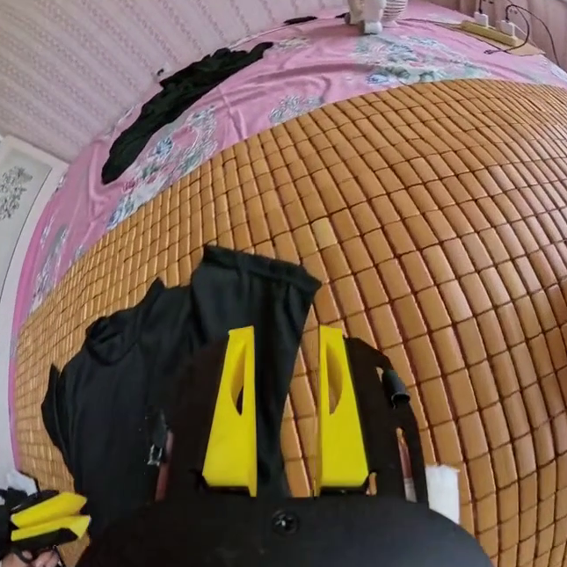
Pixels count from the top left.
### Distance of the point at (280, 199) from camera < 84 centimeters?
yes

